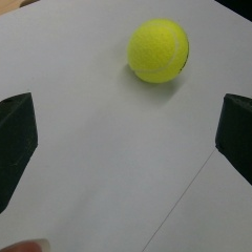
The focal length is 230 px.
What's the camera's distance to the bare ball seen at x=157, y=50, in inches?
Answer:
Looks like 8.7 inches.
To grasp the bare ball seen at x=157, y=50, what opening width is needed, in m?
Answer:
roughly 0.062 meters
